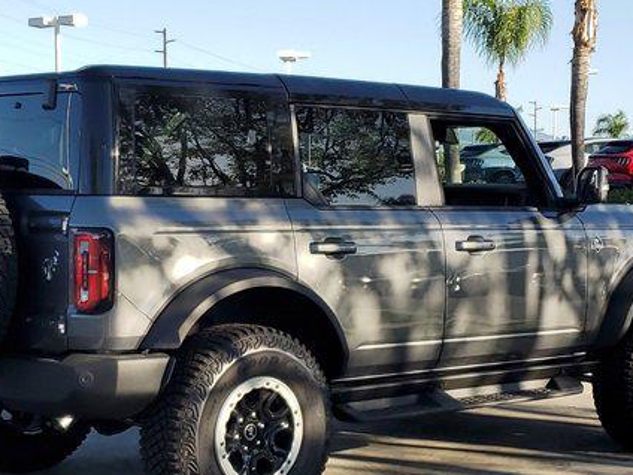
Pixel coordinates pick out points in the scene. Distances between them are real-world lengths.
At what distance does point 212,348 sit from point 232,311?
42 centimetres

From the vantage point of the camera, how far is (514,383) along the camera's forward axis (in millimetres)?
6091

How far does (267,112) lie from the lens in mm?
5222

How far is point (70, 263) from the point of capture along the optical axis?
4.52m

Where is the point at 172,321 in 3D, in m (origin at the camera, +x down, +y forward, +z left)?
(0.35, 4.63, 0.60)

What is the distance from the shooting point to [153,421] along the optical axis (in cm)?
468

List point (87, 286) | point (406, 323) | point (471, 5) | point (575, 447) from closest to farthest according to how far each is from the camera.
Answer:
point (87, 286), point (406, 323), point (575, 447), point (471, 5)

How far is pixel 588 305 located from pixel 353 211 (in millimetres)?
1652

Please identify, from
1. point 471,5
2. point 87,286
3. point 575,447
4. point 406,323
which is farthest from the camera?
point 471,5

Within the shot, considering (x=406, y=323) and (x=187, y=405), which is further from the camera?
(x=406, y=323)

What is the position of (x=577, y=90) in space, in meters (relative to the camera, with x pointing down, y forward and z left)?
(-3.15, 24.30, -5.59)

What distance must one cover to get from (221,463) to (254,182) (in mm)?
1268

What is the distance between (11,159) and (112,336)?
1.04 m

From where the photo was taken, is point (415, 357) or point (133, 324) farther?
point (415, 357)

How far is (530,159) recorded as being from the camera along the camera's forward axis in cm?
626

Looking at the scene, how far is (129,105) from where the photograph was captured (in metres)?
4.80

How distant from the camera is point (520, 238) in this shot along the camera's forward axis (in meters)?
5.89

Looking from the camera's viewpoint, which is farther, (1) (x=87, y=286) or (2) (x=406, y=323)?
(2) (x=406, y=323)

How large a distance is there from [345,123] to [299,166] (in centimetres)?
41

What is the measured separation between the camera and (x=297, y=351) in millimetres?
4976

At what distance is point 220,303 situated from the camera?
5011mm

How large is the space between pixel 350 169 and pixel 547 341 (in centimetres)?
150

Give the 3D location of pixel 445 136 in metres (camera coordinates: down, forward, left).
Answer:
(-0.53, 5.98, -0.68)
